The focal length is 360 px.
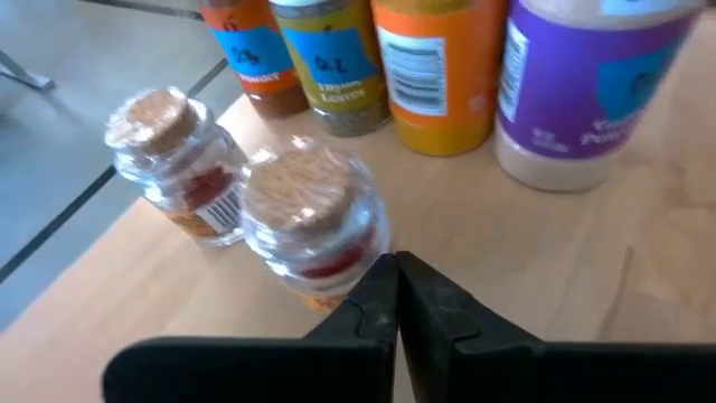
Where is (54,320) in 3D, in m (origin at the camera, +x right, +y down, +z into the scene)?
(-0.134, 0.051, 0.157)

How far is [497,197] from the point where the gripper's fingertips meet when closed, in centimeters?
6.1

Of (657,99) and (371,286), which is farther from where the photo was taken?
(657,99)

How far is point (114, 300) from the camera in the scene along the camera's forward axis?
15.7 cm

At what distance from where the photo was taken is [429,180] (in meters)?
0.16

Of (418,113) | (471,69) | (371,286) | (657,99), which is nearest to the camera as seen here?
(371,286)

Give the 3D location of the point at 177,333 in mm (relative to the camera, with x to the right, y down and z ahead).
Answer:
(-72, 51, 142)

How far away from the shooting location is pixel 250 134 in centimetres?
19.8

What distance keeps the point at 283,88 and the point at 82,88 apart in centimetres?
255.8

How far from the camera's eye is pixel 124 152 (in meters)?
0.12

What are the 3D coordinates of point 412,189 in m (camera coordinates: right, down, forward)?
(0.022, -0.006, 0.156)

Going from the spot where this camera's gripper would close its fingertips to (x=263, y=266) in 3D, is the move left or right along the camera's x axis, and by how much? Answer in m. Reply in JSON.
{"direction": "left", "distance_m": 0.050}

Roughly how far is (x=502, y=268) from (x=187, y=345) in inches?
4.59

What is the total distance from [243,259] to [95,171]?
1.86 meters

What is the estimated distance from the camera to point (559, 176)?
0.438 ft

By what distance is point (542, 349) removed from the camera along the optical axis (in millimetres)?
34

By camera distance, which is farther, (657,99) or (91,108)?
(91,108)

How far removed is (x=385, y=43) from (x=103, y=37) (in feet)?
10.12

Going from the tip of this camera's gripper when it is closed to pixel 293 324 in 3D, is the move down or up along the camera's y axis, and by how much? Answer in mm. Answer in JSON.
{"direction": "down", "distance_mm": 25}

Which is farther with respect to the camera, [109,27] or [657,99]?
[109,27]

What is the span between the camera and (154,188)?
129 millimetres

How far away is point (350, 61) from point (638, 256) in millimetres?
155

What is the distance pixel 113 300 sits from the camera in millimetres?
157

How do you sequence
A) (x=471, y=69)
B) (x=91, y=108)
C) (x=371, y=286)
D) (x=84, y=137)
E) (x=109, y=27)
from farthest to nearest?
(x=109, y=27)
(x=91, y=108)
(x=84, y=137)
(x=471, y=69)
(x=371, y=286)

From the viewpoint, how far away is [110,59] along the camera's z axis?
7.277ft

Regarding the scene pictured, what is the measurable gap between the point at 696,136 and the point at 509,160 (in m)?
0.13

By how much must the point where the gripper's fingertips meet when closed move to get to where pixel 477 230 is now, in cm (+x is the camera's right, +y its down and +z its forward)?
(3.5, -0.9, 3.0)
